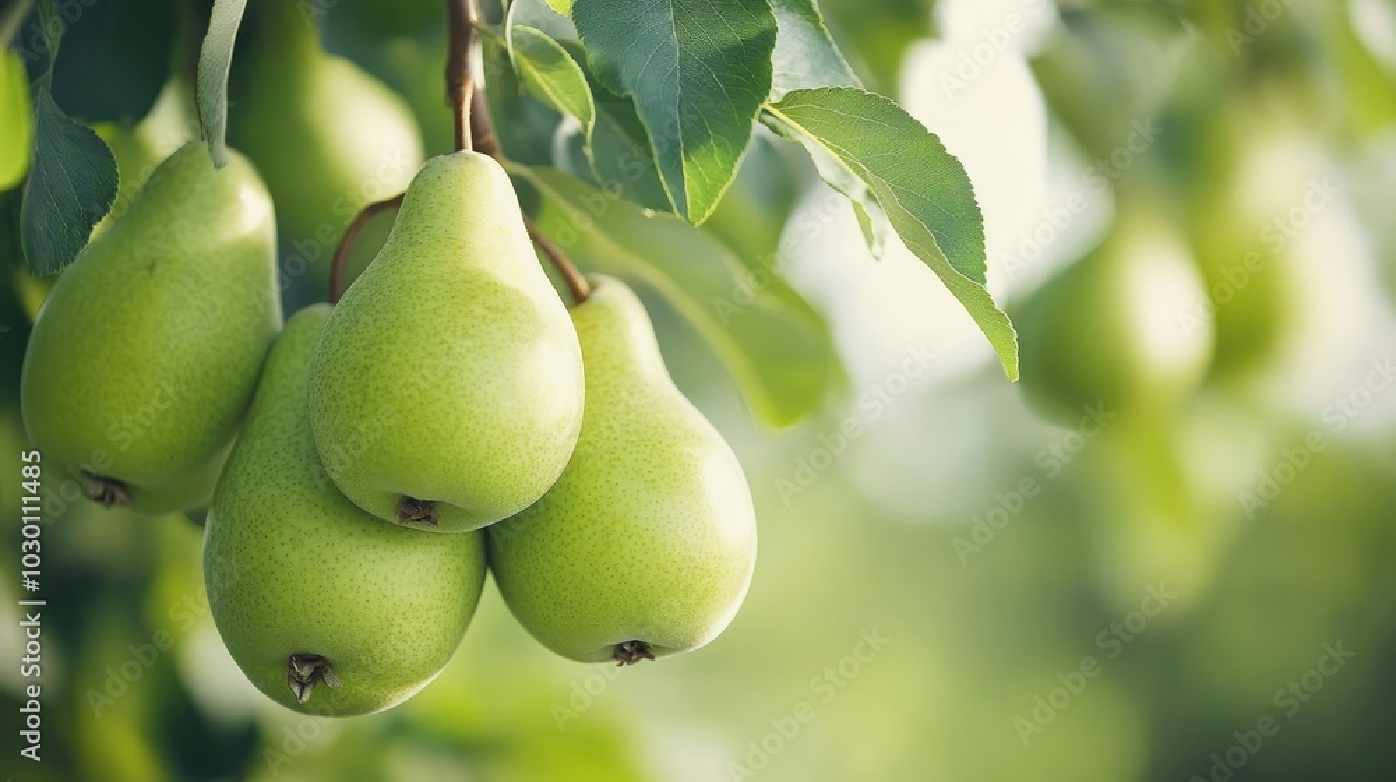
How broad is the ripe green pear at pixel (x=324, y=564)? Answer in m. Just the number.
0.060
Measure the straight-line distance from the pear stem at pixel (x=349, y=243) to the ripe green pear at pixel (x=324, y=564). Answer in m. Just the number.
0.089
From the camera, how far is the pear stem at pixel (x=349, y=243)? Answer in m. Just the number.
0.431
